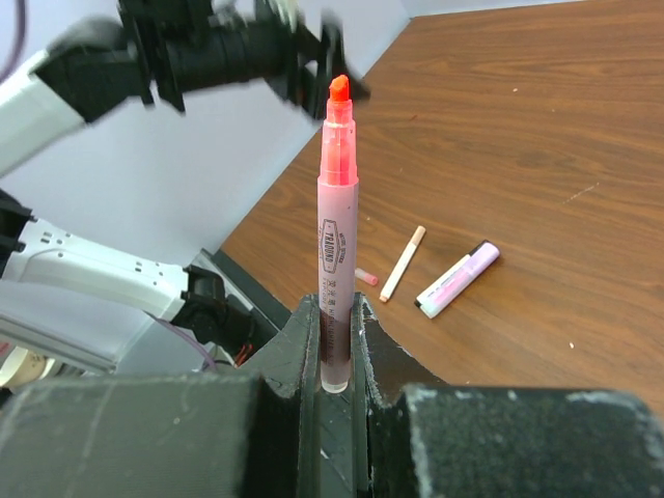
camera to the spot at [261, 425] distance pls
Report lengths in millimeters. around 39 millimeters
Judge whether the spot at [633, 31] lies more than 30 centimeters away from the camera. yes
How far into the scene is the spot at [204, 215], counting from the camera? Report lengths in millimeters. around 850 millimeters
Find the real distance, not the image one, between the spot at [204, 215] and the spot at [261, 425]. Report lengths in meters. around 0.862 meters
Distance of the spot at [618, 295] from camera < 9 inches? no
